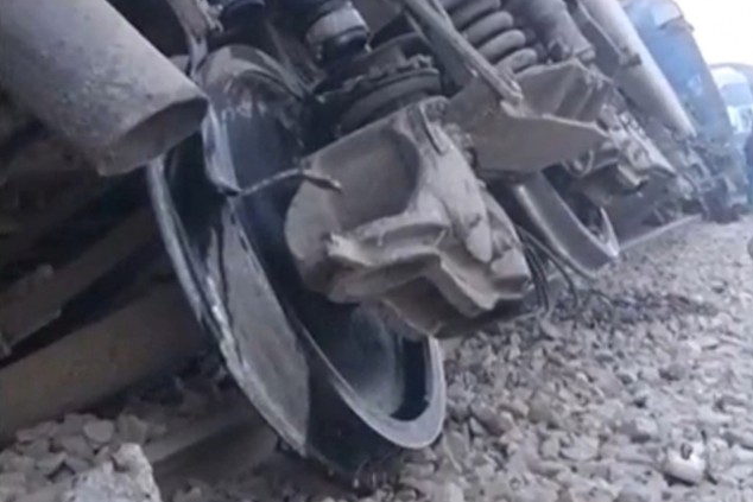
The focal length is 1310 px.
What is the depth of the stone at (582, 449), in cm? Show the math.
Edge pixels: (561, 450), (598, 450)
Physical size ~ 9.6 cm
Apparent size = 598 - 561 = 37 px
Depth = focal length * physical size / apparent size = 1310 * 9.6 / 37 = 339.9 cm
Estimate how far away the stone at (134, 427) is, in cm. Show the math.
Edge pixels: (116, 429), (149, 429)
Physical size ~ 6.2 cm
Apparent size = 149 - 116 = 33 px
Depth = focal length * physical size / apparent size = 1310 * 6.2 / 33 = 246.1 cm
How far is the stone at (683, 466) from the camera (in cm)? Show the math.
Edge pixels: (662, 464), (705, 471)
Physical size ~ 10.8 cm
Apparent size = sqrt((705 - 662)**2 + (471 - 464)**2) = 44 px
Depth = focal length * physical size / apparent size = 1310 * 10.8 / 44 = 321.5 cm
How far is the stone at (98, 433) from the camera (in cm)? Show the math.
Edge pixels: (82, 430), (115, 430)
Physical size ~ 5.9 cm
Apparent size = 115 - 82 = 33 px
Depth = focal length * physical size / apparent size = 1310 * 5.9 / 33 = 234.2 cm
